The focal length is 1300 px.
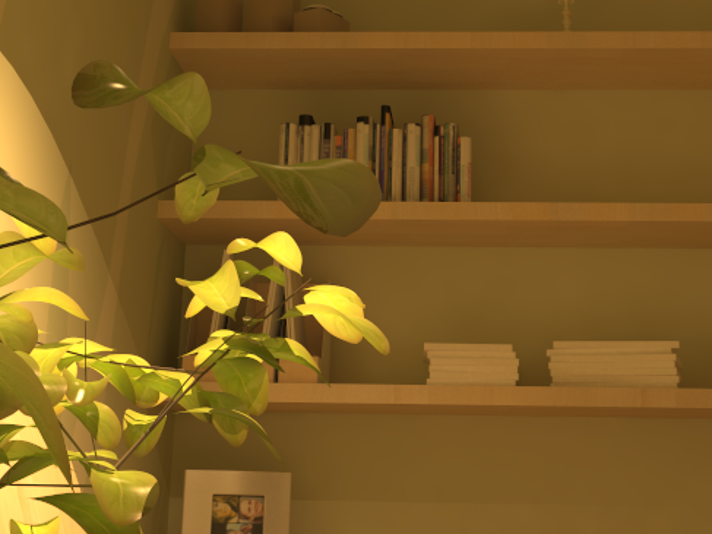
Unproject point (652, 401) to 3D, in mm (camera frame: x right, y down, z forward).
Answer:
(624, 281, 2738)

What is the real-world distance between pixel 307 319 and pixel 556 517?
729 mm

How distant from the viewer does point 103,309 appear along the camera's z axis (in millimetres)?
2502

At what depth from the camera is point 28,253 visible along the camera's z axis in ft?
2.34

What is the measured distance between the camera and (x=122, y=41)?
2.58m

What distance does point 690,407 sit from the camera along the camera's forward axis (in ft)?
8.95

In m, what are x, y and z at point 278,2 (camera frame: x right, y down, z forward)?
(-0.18, -0.62, 3.03)

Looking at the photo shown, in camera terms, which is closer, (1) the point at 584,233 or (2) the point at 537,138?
(1) the point at 584,233

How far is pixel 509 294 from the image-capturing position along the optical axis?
311 centimetres

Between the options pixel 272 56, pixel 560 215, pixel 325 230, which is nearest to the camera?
pixel 325 230

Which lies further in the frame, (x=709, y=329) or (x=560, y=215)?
(x=709, y=329)

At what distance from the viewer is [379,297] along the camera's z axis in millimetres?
3134

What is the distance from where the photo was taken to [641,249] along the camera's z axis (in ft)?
10.2

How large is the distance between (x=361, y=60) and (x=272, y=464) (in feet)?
3.17

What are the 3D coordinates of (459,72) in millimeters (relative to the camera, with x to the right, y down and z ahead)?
(249, -467, 3082)

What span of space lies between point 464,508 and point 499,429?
20 centimetres

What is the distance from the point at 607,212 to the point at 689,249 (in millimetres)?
375

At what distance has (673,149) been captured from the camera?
10.3 feet

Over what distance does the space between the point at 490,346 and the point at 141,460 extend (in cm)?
78

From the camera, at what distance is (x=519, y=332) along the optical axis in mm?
3089

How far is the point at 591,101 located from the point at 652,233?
42 centimetres

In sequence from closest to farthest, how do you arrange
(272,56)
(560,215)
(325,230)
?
(325,230) → (560,215) → (272,56)
